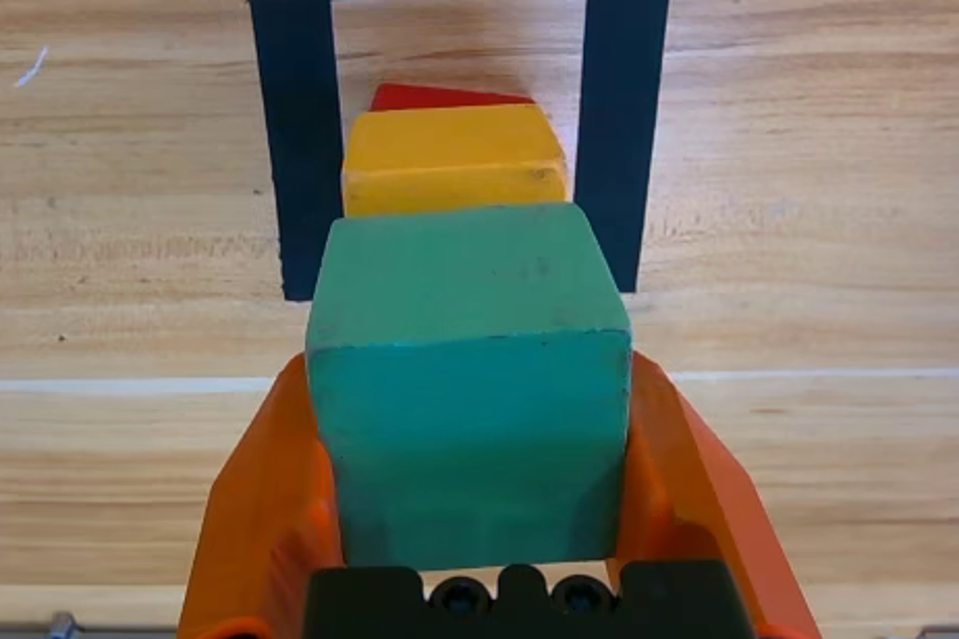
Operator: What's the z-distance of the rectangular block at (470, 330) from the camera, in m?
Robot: 0.106m
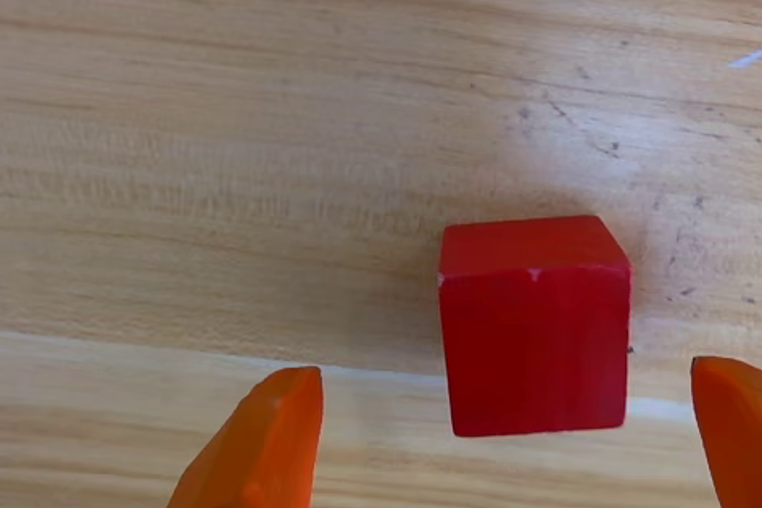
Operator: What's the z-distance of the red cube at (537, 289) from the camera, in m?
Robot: 0.130m
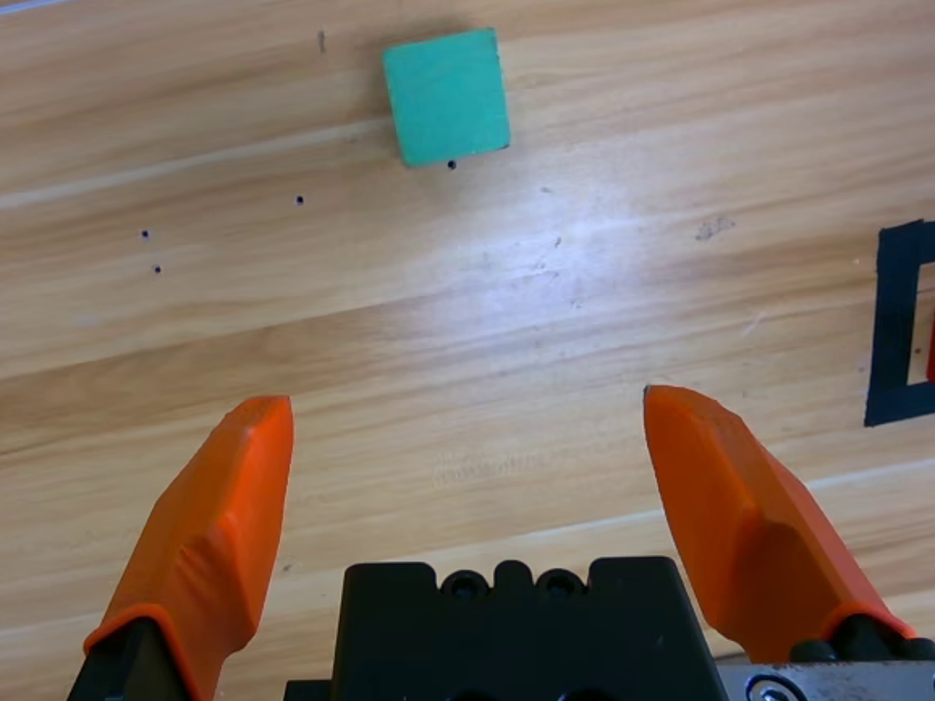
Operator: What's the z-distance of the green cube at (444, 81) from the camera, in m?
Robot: 0.222m
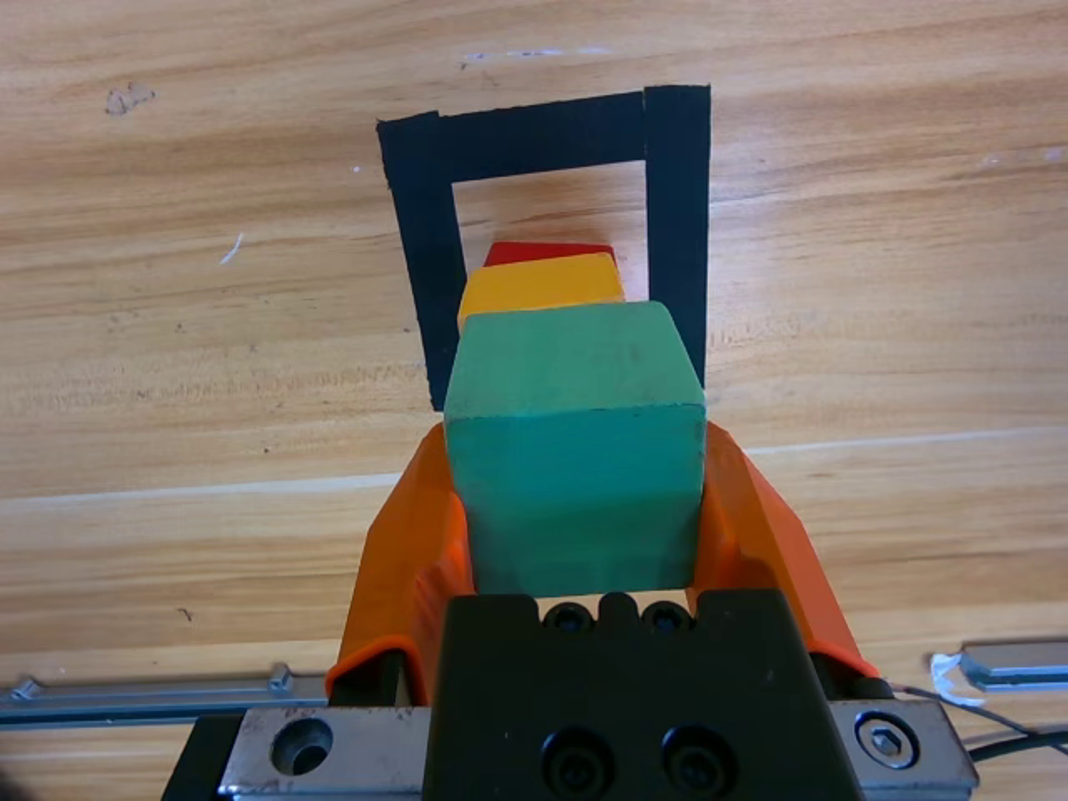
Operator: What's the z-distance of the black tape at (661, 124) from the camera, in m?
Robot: 0.201m
